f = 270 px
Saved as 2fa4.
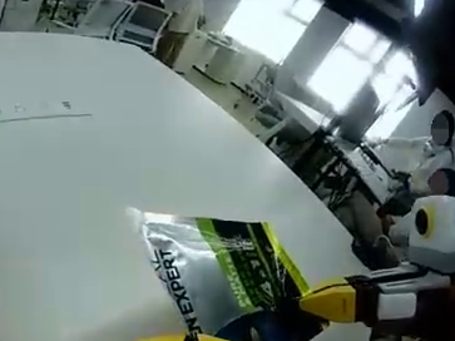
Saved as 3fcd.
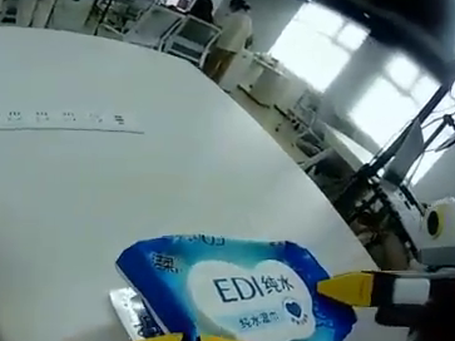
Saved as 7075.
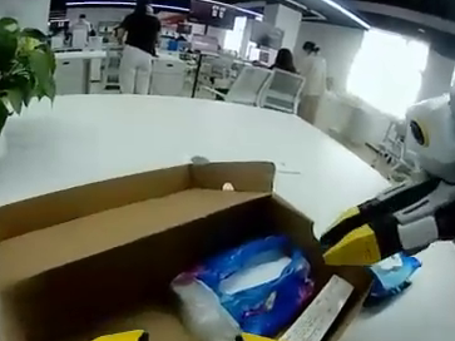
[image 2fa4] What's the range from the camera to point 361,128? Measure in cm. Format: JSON {"result_cm": 91.9}
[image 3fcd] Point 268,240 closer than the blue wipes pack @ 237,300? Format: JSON {"result": false}
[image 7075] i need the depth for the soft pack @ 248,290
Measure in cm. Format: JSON {"result_cm": 20.6}
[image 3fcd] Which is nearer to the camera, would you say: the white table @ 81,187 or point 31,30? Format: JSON {"result": "white table @ 81,187"}
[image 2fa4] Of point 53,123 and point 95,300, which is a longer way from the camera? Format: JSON {"result": "point 53,123"}
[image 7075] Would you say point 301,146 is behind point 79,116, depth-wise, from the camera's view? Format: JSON {"result": true}
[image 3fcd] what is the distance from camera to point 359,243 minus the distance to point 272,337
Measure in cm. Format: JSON {"result_cm": 44.0}
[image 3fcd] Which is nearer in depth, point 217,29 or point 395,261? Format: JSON {"result": "point 395,261"}
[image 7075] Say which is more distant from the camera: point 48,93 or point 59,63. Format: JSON {"result": "point 59,63"}
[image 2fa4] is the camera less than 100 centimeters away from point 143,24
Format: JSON {"result": false}
